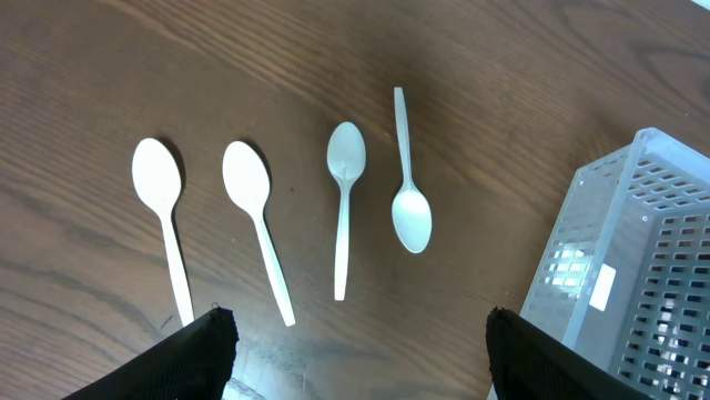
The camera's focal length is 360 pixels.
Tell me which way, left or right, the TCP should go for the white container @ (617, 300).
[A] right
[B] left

[A] right

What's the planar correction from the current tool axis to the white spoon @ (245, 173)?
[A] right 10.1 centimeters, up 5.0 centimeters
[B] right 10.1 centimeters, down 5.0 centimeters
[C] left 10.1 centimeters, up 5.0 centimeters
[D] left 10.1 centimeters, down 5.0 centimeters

[D] left 10.1 centimeters, down 5.0 centimeters

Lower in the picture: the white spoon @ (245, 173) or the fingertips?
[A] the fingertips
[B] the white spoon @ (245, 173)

[A] the fingertips

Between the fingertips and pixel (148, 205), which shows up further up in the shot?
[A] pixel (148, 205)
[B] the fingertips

[A] pixel (148, 205)

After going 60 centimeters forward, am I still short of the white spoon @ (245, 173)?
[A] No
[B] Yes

[A] No

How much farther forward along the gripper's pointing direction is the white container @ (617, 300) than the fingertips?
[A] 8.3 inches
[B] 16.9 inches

[A] 8.3 inches

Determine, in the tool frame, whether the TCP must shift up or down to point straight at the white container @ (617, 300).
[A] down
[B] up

[A] down

